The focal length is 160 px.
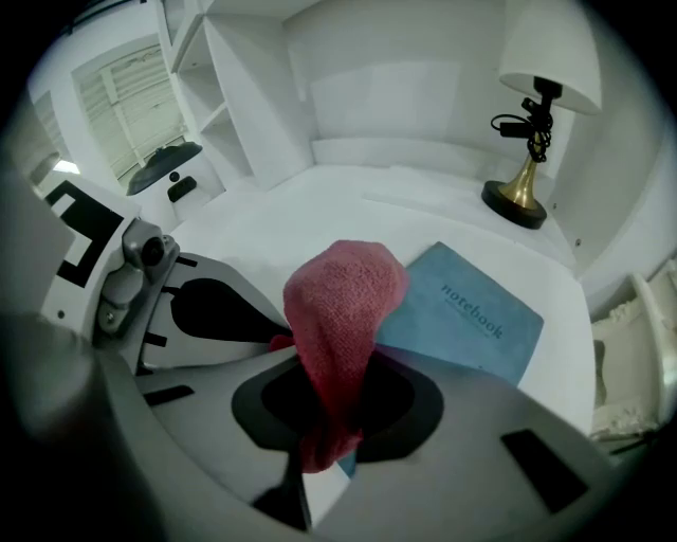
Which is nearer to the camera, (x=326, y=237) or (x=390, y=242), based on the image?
(x=390, y=242)

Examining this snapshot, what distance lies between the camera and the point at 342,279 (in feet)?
0.280

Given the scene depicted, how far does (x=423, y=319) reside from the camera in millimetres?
123

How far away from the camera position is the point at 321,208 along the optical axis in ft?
0.929

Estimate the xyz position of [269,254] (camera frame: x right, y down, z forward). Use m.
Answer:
(-0.106, -0.017, 0.220)

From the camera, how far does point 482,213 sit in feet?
0.665

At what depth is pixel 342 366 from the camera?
0.213 ft

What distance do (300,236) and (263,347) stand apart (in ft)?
0.561

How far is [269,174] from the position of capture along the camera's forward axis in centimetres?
38.2

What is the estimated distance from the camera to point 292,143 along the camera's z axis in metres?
0.394

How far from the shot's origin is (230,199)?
0.428 meters

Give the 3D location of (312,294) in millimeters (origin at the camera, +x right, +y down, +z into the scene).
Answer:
(-16, 15, 84)

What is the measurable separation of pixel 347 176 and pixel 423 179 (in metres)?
0.185

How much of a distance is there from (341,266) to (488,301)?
0.147 metres

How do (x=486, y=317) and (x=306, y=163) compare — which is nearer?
(x=486, y=317)

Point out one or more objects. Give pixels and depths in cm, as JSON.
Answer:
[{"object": "red cloth", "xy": [345, 307], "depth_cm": 7.6}, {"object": "blue notebook", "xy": [464, 307], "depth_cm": 12.1}]

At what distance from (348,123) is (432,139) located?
0.797 ft

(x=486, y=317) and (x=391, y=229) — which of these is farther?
(x=391, y=229)
